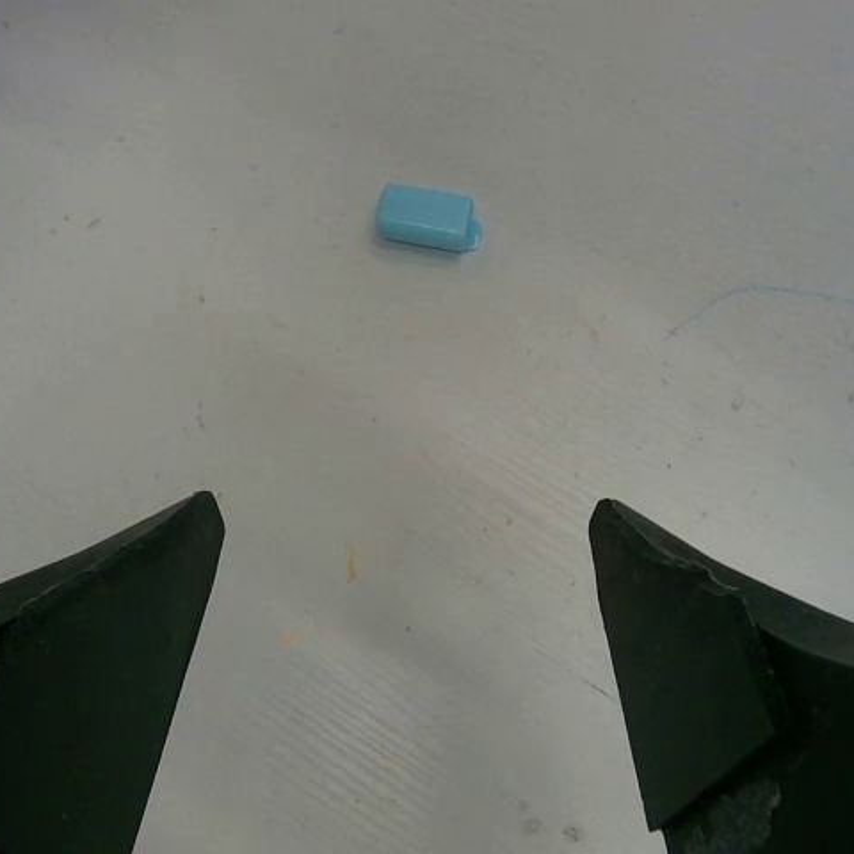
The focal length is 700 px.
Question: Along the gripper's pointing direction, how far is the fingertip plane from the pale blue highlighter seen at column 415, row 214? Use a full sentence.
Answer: Moving straight along its axis, the tool tip reaches the level of the pale blue highlighter seen at column 415, row 214 after 178 mm.

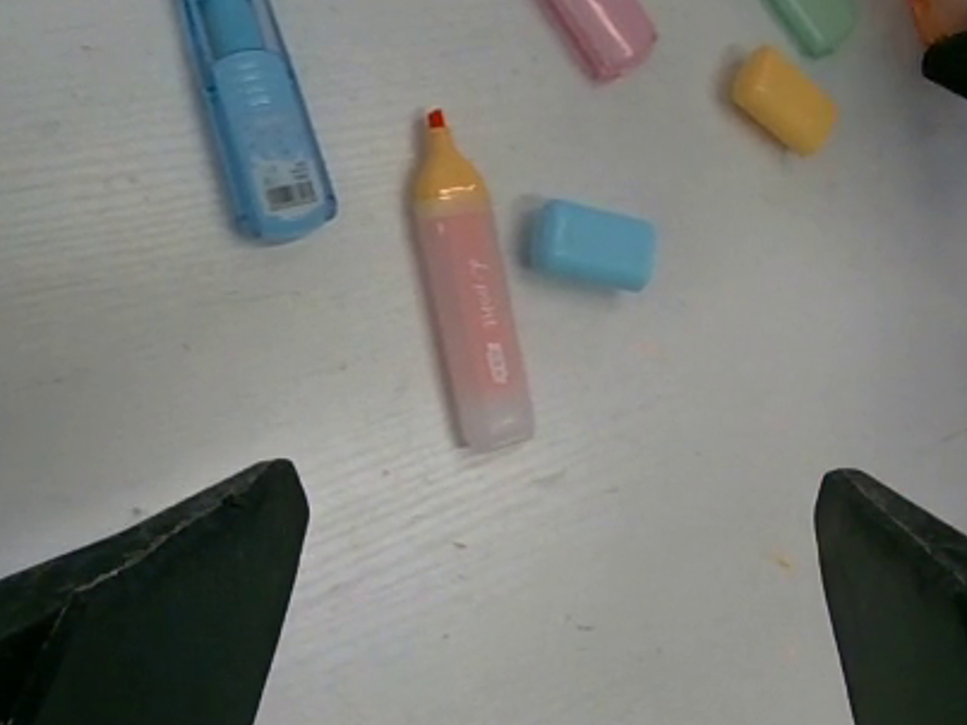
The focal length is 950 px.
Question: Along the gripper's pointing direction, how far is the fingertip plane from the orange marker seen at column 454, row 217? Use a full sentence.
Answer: Moving straight along its axis, the tool tip reaches the level of the orange marker seen at column 454, row 217 after 132 mm.

